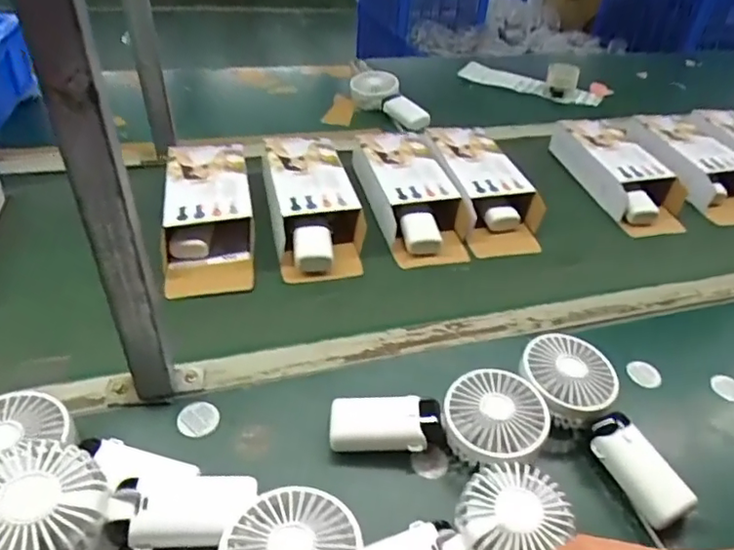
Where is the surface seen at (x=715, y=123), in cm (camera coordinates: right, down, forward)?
(58.6, -25.5, 91.3)

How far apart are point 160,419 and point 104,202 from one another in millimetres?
210

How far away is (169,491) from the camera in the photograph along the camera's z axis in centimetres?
39.9

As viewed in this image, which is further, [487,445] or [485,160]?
[485,160]

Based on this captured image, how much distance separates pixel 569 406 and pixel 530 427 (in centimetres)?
4.7

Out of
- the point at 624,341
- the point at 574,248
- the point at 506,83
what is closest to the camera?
the point at 624,341

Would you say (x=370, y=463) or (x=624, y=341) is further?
(x=624, y=341)

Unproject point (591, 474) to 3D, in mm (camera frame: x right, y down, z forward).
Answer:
(195, 174, 478)

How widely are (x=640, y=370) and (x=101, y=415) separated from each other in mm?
510

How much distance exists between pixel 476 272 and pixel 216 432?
1.177ft

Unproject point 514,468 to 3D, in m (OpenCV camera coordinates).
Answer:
(0.117, 0.153, 0.438)

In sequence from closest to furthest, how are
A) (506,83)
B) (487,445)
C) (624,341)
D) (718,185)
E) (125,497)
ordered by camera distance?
1. (125,497)
2. (487,445)
3. (624,341)
4. (718,185)
5. (506,83)

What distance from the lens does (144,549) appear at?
384 mm

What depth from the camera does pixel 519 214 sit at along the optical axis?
2.439 feet

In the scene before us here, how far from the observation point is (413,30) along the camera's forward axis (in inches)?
90.18

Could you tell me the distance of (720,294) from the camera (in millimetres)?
658

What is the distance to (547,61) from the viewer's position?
117.8 cm

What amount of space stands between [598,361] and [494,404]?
0.394 ft

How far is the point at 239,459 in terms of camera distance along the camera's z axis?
47.4 centimetres

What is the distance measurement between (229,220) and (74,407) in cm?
24.7

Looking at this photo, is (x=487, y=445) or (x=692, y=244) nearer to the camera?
(x=487, y=445)

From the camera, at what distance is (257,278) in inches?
25.41

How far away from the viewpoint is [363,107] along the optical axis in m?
1.01
